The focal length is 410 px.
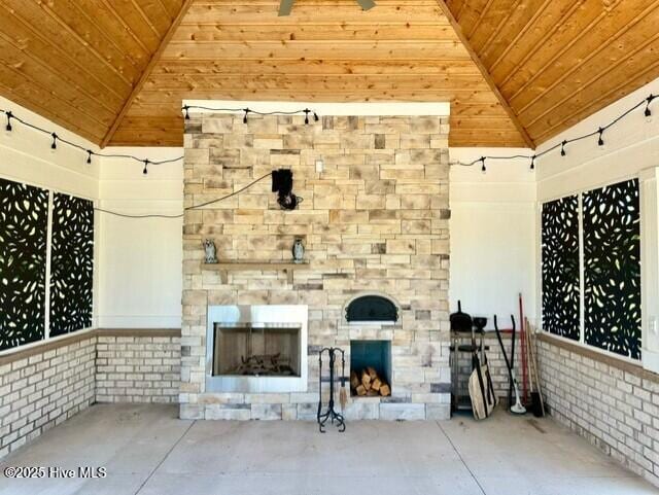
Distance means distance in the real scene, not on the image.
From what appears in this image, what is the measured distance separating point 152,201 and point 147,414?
2.42 metres

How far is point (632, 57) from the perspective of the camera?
3.05 meters

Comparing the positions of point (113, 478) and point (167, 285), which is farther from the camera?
point (167, 285)

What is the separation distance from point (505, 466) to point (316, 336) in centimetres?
203

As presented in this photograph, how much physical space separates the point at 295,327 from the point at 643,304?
3055 millimetres

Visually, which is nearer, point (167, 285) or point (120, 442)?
point (120, 442)

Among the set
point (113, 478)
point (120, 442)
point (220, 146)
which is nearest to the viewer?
point (113, 478)

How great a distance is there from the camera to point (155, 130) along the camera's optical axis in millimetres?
4805

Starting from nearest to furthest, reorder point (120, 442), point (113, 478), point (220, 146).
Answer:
point (113, 478), point (120, 442), point (220, 146)

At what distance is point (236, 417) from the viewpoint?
4262mm

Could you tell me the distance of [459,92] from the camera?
435 cm

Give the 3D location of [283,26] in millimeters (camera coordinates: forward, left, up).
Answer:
(3674, 408, 1972)

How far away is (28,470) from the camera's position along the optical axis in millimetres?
3227

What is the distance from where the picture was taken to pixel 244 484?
119 inches

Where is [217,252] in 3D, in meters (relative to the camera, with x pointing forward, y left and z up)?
(4.38, 1.19, -0.05)

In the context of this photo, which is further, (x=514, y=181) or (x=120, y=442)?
(x=514, y=181)

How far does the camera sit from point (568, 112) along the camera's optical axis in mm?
3994

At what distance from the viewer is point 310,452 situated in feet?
11.6

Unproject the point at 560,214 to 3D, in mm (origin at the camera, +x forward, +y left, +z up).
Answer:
(4418, -2477, 353)

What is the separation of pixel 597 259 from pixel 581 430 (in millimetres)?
1619

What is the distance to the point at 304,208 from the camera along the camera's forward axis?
4402 mm

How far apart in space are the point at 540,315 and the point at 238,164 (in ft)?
12.6

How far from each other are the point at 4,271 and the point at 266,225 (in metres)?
2.32
